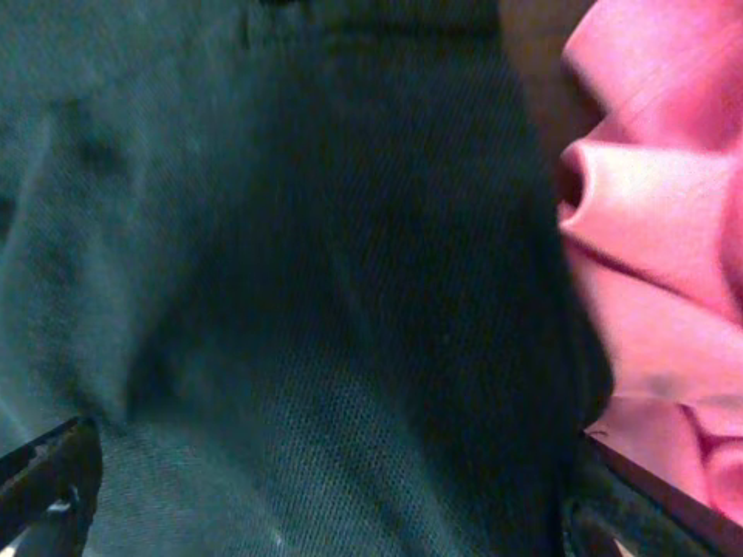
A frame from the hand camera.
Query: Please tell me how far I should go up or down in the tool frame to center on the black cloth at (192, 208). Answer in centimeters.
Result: The TCP, moving up or down in the gripper frame to center on the black cloth at (192, 208), needs to go 4.1 cm up.
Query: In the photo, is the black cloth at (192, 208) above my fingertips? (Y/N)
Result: Y.
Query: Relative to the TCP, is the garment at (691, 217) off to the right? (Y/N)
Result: Y
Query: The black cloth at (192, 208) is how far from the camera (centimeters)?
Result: The scene depth at the black cloth is 10.2 cm.
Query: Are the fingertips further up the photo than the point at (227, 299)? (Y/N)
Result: N.
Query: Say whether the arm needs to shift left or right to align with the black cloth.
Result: The black cloth is positioned to the gripper's left.
